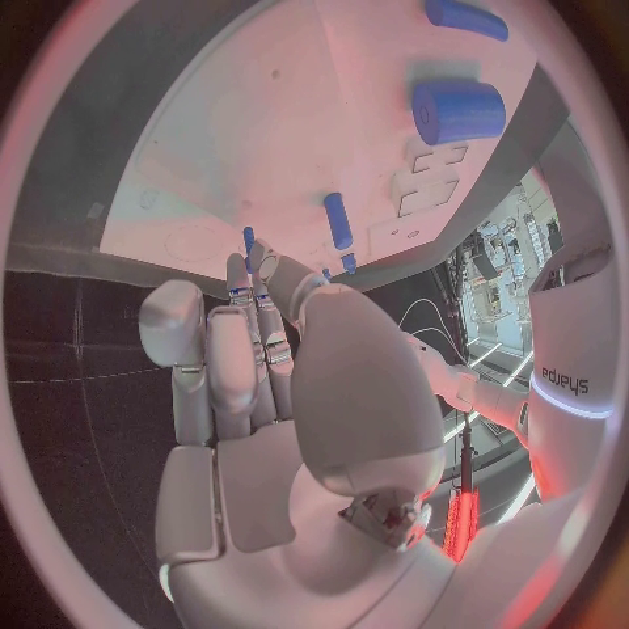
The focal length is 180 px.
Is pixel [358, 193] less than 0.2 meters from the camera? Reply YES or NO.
YES.
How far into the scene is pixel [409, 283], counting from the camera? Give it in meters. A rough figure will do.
0.75 meters, roughly.
